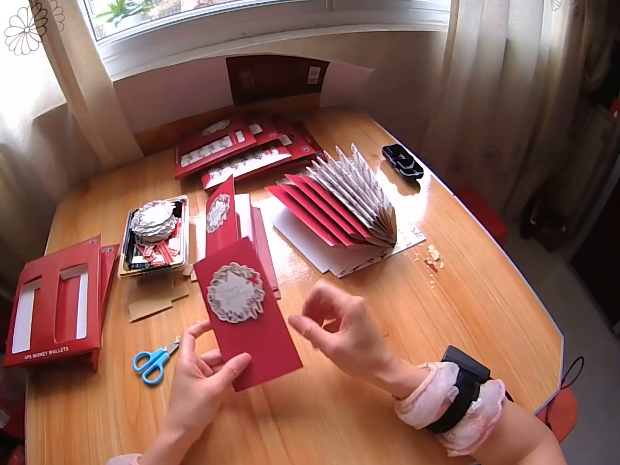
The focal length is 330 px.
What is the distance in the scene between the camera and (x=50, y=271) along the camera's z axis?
423 mm

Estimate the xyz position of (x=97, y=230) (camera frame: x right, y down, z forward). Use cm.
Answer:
(-43.6, -0.6, 57.4)

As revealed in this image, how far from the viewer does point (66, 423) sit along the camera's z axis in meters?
0.305

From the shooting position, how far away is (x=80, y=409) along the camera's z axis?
1.068ft

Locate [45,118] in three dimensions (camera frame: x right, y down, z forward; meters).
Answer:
(-0.605, -0.279, 0.545)

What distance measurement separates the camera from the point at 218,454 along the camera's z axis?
31.2cm

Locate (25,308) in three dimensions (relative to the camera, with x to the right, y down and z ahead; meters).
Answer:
(-0.472, 0.128, 0.384)

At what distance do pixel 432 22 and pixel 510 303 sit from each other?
0.878 meters

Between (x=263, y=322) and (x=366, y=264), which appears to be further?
(x=366, y=264)

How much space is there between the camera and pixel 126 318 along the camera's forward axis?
43.7 centimetres

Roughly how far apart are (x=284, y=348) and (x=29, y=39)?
2.656ft

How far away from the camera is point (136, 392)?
1.173 ft

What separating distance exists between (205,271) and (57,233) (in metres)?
0.464

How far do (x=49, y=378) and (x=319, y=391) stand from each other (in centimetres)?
42.4

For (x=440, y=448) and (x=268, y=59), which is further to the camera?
(x=268, y=59)

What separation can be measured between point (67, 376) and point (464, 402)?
1.810 ft

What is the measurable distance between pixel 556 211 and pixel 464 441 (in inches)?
73.81

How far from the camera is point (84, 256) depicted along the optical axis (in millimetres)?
458

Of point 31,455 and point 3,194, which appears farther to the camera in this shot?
point 3,194

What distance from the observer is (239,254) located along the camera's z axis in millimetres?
396

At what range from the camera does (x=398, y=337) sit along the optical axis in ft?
1.384
